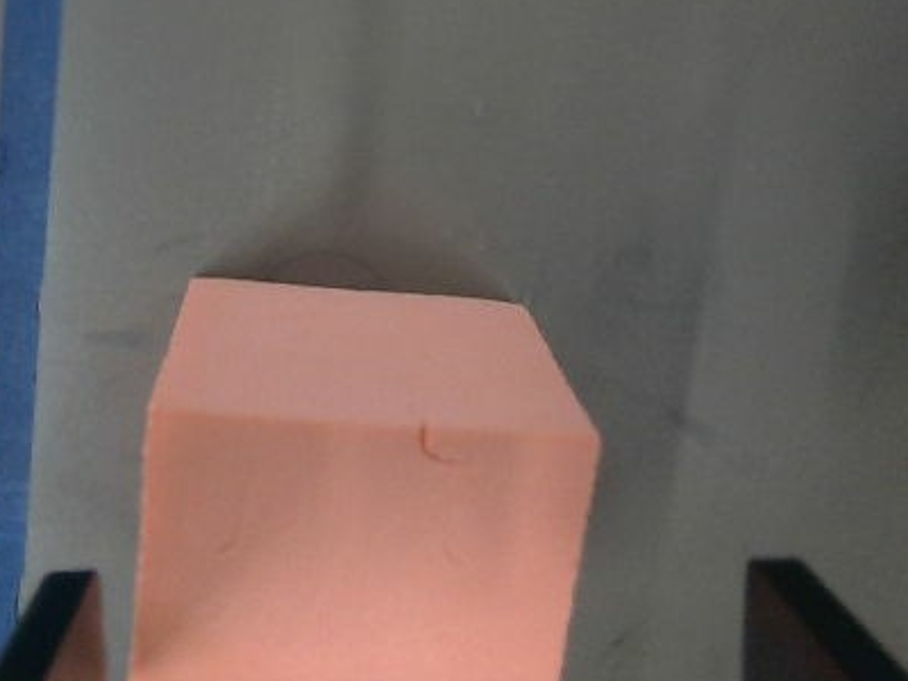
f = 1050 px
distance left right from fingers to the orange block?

0.7 centimetres to the left

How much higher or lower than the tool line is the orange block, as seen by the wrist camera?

2.6 centimetres up

